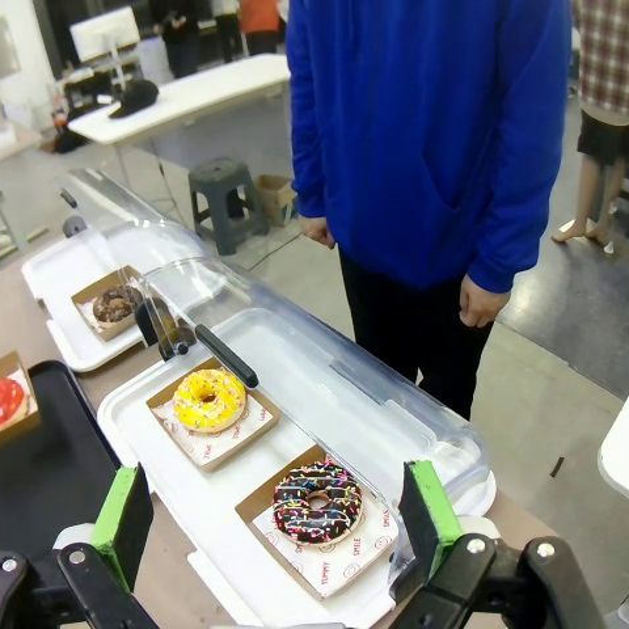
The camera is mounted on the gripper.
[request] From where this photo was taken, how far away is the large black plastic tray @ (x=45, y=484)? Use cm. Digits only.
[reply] 55.6
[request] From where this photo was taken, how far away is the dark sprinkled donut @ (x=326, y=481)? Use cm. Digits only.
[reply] 48.3
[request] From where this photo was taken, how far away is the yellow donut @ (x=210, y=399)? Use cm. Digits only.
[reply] 60.8
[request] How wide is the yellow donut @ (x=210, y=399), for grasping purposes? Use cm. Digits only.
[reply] 9.6
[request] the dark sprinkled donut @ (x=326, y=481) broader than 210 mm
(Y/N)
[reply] N
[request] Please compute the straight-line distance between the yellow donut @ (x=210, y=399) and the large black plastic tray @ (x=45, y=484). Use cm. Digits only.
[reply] 26.6
